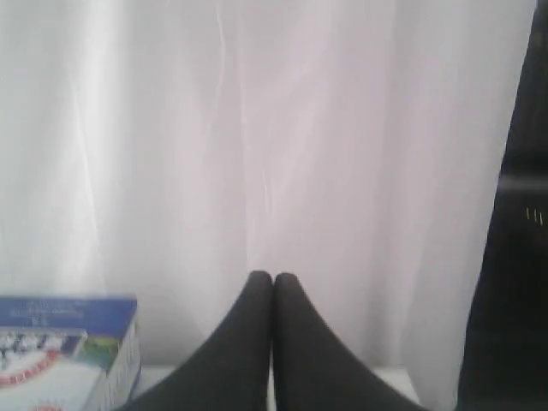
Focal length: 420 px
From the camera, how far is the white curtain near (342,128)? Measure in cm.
about 58.4 cm
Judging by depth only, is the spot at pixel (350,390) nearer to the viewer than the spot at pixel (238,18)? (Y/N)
Y
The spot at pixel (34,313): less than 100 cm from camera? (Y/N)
Y
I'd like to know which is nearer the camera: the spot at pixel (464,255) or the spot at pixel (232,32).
the spot at pixel (232,32)
